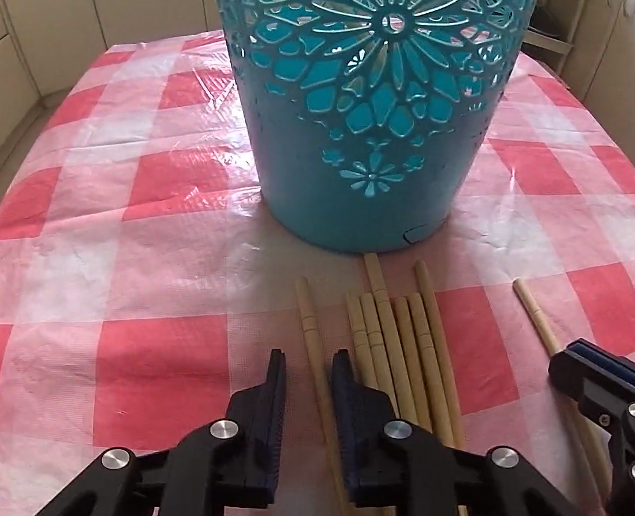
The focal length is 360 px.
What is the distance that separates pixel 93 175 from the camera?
0.19m

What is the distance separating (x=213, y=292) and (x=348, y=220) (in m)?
0.06

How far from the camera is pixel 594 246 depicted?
0.557ft

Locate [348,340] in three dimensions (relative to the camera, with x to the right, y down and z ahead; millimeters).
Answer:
(12, 32, 137)

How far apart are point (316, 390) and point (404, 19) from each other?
12.2 cm

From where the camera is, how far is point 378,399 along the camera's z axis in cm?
9.2

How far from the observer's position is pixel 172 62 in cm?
27.2

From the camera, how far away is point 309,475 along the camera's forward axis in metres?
0.11

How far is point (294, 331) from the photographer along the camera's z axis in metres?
0.14

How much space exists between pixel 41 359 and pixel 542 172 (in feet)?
1.01

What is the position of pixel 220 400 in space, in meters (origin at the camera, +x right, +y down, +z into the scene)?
(-0.035, 0.052, 0.120)

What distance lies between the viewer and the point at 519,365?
0.13m

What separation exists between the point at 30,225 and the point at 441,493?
0.23 meters

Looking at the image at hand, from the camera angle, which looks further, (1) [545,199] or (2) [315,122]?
(1) [545,199]

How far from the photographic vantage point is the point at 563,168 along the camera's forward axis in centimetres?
20.8

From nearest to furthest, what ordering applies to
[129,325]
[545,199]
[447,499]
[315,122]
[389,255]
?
1. [447,499]
2. [315,122]
3. [129,325]
4. [389,255]
5. [545,199]

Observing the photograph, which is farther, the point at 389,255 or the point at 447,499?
the point at 389,255

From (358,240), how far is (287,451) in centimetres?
9.0

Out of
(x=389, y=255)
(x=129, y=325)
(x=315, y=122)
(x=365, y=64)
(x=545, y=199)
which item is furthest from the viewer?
(x=545, y=199)

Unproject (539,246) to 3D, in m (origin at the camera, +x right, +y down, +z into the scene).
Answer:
(0.122, -0.007, 0.168)

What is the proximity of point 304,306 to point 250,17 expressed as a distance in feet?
0.36

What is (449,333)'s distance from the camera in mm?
140
